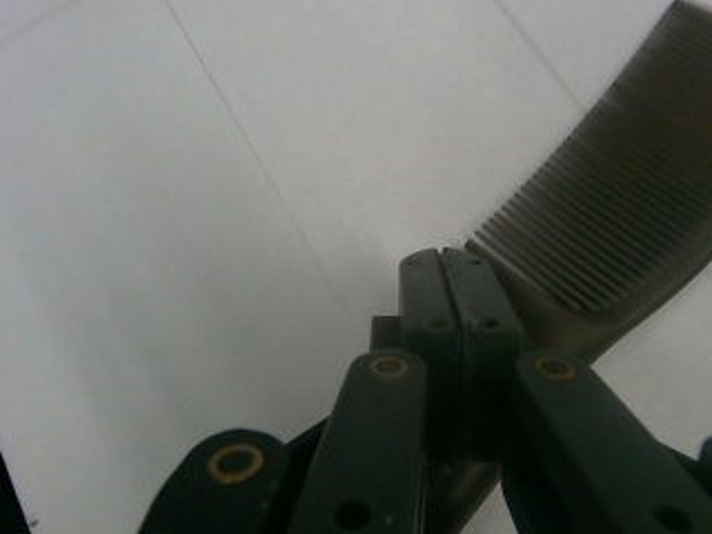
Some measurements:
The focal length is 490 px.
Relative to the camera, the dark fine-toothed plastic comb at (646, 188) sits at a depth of 12.8 centimetres.
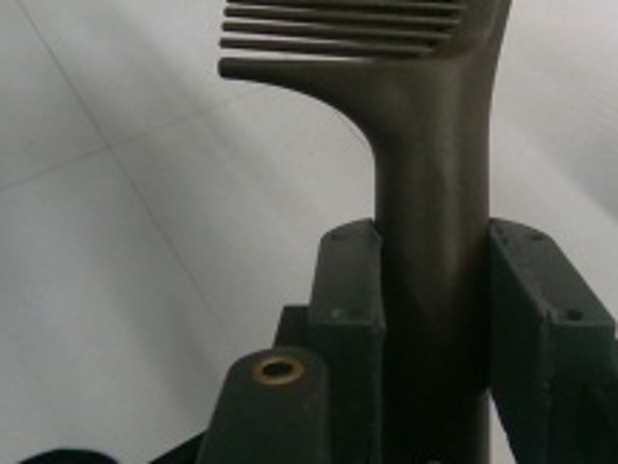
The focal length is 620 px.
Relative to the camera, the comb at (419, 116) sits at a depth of 8.4 centimetres.
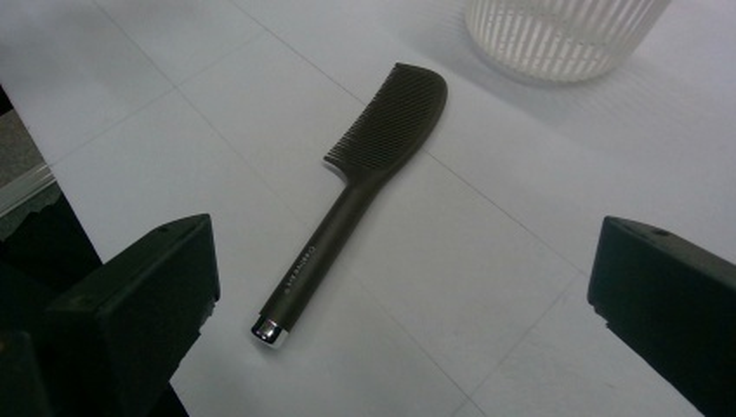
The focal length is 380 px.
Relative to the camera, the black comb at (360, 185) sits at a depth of 22.9 centimetres.
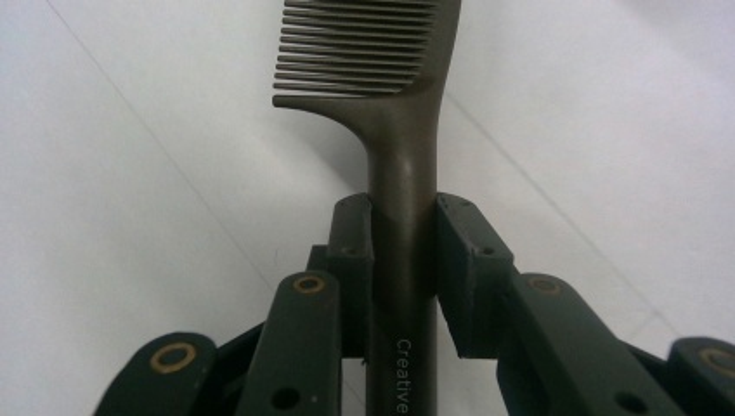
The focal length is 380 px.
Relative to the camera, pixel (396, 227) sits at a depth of 8.7 centimetres.
